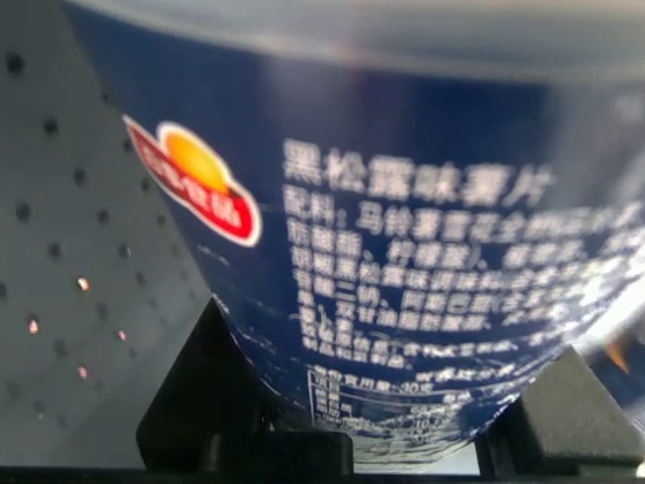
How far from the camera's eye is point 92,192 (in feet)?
0.631

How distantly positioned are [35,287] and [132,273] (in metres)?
0.050

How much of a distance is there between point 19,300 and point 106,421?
0.116 meters

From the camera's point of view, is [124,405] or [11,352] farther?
[124,405]

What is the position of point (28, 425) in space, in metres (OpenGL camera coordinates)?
(-0.147, -0.092, -0.218)

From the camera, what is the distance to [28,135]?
0.161 meters

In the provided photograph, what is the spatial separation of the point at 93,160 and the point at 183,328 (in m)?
0.142

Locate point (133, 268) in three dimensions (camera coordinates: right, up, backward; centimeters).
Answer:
(-10.0, -1.4, -23.3)

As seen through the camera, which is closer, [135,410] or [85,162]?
[85,162]

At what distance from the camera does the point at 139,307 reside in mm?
249

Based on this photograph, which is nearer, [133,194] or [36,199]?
[36,199]

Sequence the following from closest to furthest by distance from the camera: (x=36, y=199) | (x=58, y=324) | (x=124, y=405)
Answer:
(x=36, y=199)
(x=58, y=324)
(x=124, y=405)

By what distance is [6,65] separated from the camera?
14.6cm

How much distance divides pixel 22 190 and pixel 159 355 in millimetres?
149

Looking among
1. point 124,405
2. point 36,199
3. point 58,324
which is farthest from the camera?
point 124,405

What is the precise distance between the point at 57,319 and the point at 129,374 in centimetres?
7.6

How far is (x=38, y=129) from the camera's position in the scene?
0.536 feet

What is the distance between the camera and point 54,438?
236 millimetres

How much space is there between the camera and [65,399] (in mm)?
231

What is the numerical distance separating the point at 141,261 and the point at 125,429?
126 millimetres

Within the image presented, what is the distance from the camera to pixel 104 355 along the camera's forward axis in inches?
9.53

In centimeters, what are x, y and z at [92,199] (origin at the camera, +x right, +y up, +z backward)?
(-10.1, 1.9, -19.4)

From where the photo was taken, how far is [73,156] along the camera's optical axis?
0.586 feet
